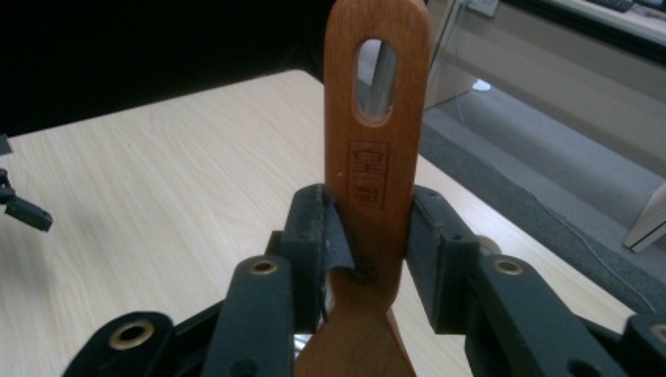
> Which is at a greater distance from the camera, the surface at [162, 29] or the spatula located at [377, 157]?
I think the surface at [162, 29].
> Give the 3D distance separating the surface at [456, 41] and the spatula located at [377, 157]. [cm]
That's roughly 188.7 cm.
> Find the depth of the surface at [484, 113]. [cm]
The depth is 217.3 cm.
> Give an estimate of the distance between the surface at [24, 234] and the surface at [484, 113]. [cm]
I'd say 228.3 cm.
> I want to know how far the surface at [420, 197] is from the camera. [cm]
Approximately 9.0 cm.
